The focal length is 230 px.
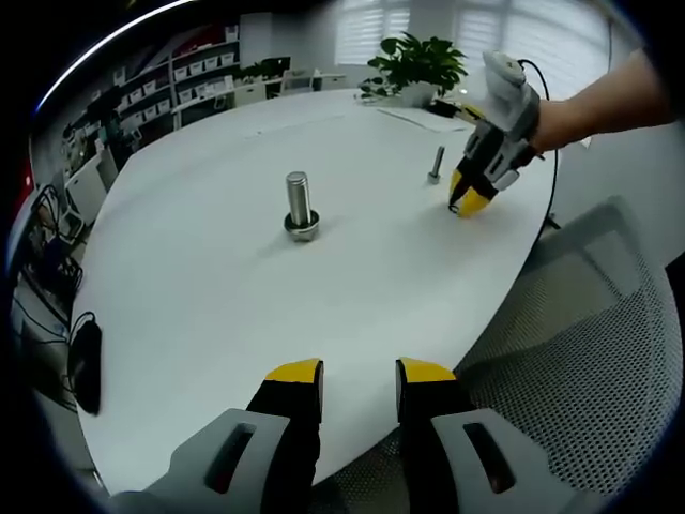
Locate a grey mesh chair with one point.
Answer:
(599, 353)

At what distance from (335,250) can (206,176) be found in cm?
30.4

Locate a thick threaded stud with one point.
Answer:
(300, 203)

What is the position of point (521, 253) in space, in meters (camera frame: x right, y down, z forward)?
(0.217, -0.010, 0.237)

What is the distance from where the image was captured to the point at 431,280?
0.670 ft

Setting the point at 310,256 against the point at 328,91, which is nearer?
the point at 310,256

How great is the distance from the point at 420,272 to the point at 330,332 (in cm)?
10.1

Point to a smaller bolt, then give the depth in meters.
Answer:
(436,163), 0.298 meters

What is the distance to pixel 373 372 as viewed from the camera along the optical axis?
0.149m

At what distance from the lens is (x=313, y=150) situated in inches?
15.07

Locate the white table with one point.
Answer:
[214, 289]

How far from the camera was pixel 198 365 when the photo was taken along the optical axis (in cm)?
13.6

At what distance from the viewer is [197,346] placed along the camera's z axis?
14.6 cm

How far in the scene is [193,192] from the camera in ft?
0.956

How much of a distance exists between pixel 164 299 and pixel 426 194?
351mm

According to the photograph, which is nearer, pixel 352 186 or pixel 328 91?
pixel 352 186

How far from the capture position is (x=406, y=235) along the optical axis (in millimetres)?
242

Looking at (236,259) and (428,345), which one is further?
(236,259)

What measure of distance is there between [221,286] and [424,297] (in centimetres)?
18.7

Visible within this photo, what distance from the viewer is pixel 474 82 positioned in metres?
0.137

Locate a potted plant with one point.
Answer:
(417,64)

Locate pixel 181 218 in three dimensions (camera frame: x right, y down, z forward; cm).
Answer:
(-24.5, -5.9, 24.8)
